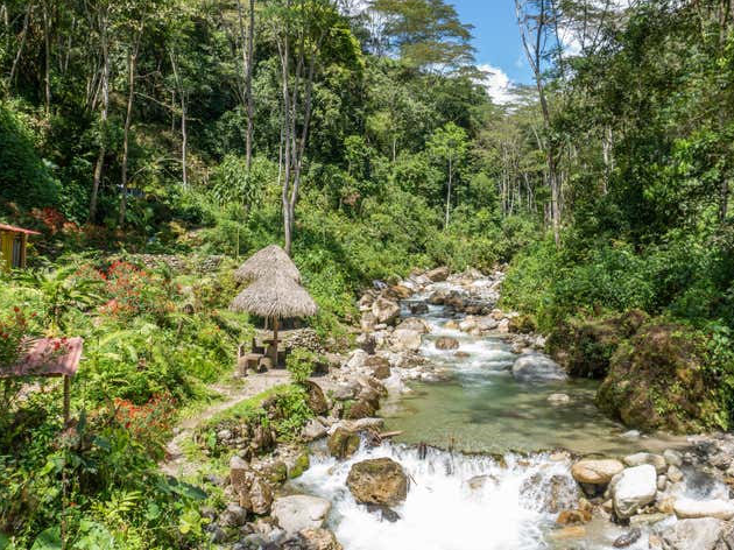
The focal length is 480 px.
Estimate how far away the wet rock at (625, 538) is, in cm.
580.1
